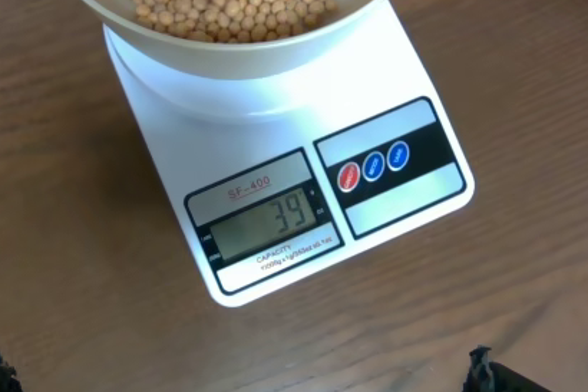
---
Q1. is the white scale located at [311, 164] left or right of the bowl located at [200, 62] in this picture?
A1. right

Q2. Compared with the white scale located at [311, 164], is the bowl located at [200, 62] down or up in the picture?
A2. up

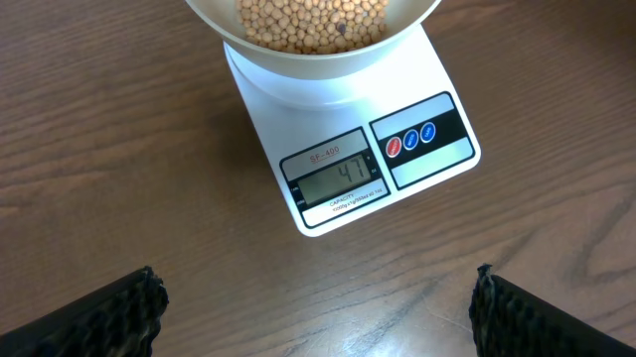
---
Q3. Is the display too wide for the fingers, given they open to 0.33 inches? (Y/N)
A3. Y

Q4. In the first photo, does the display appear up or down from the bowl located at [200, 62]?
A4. down

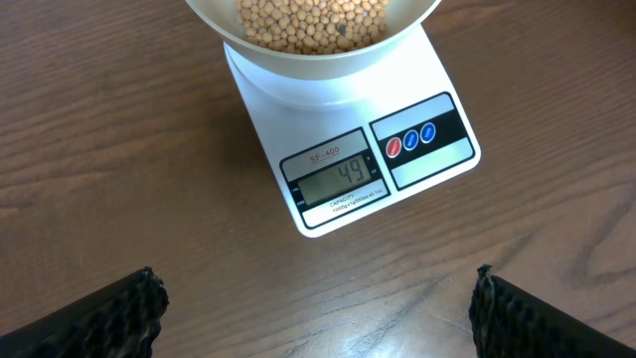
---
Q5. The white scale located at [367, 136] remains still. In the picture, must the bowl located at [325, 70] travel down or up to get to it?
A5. down

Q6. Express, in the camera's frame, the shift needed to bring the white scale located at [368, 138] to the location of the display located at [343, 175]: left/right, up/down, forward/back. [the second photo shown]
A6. 0.7 inches to the left; 1.1 inches down; 0.1 inches back

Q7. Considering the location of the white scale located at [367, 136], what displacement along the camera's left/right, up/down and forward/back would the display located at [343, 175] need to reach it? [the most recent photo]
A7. 0.7 inches to the right; 1.2 inches up; 0.1 inches forward

